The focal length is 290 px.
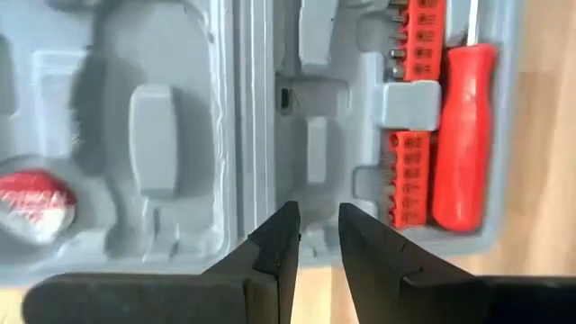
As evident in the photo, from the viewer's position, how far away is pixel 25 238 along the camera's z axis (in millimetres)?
125

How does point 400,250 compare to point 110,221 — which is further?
point 110,221

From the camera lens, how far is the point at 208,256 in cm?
13.3

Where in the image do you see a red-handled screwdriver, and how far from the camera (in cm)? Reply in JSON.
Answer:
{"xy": [463, 135], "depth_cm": 13.5}

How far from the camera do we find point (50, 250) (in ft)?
0.413

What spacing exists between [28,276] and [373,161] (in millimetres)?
158

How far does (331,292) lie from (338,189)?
64mm

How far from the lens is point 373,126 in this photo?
13.9cm

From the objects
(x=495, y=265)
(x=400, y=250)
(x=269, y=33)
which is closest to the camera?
(x=400, y=250)

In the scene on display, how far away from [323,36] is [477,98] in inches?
2.98

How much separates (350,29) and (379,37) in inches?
0.56

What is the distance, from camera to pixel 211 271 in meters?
0.059

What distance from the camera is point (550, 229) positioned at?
182 mm

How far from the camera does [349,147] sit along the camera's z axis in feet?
0.464

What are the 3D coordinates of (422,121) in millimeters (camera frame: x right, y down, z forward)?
(63, -21, 138)

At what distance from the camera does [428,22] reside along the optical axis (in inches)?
5.20

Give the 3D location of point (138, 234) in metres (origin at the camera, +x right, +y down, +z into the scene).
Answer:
(-0.069, 0.032, 0.132)

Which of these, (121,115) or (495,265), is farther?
(495,265)
